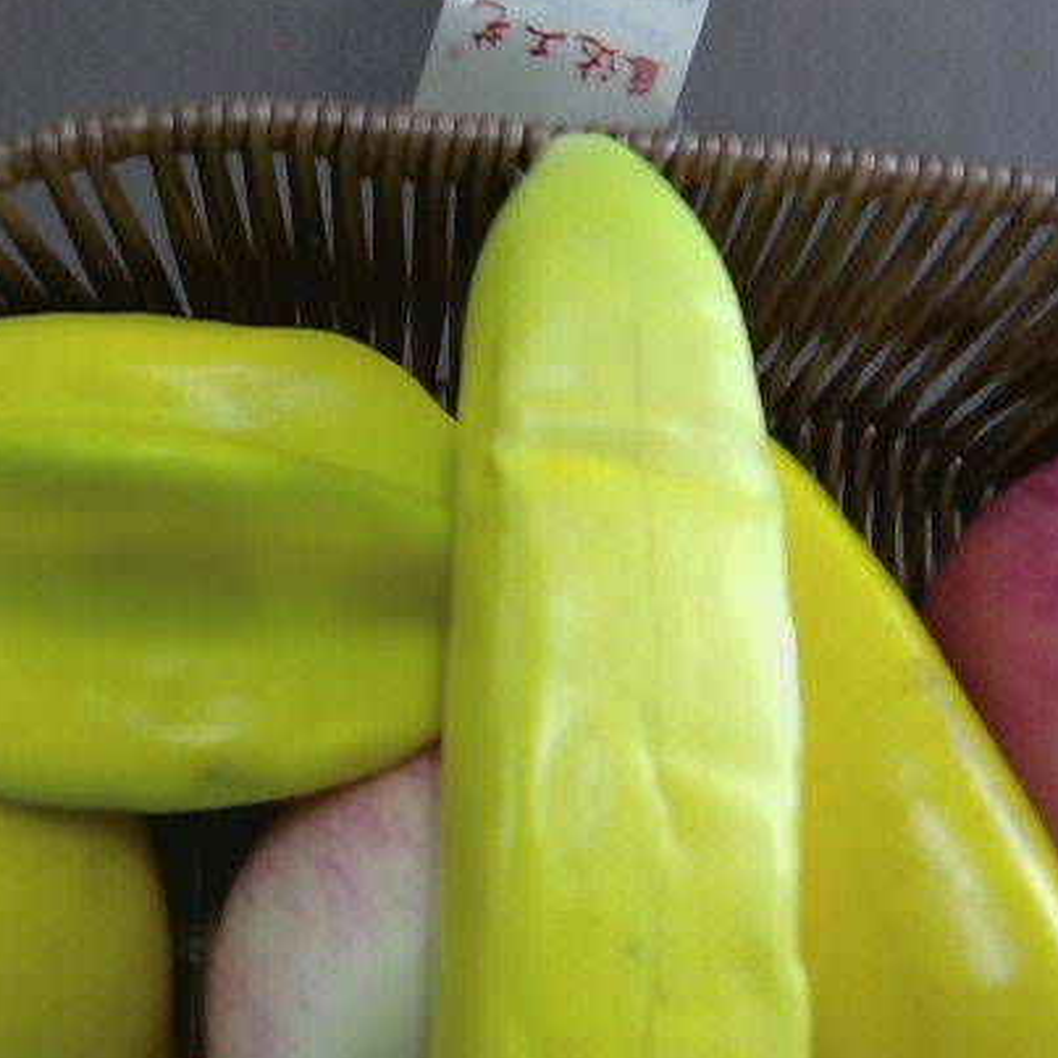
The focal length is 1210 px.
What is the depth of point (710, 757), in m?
0.117
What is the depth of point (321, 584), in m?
0.152
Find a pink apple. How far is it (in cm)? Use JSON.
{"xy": [326, 922], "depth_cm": 14.7}
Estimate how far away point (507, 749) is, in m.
0.120
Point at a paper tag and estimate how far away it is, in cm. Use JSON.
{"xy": [571, 35], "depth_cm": 20.2}
